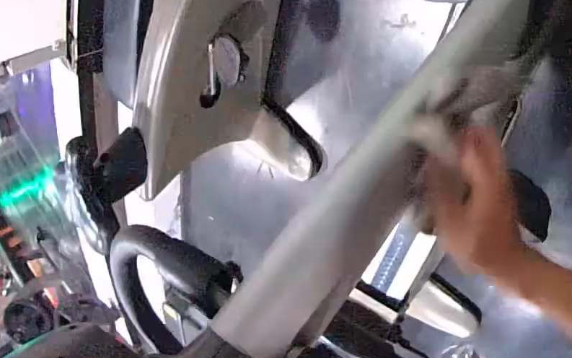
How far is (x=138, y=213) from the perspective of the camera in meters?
2.568

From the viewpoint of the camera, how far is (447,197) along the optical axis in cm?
35.8

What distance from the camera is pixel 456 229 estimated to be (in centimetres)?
36.1

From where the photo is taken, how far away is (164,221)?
250.2 centimetres

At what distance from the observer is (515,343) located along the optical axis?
5.301ft

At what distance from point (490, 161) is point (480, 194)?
3.1cm

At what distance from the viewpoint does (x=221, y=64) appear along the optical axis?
1.170 m

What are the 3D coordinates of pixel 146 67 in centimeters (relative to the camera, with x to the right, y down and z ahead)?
(-39.5, -27.6, 115.9)

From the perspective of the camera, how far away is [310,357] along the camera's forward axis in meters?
0.335

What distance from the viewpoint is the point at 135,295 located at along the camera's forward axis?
469 mm

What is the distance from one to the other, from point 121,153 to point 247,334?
97.8 cm

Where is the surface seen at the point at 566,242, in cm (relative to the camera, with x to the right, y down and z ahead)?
(78.7, 21.9, 110.3)

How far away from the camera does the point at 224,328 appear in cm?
30.7

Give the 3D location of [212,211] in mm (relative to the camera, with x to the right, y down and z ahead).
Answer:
(-378, 171, 2231)
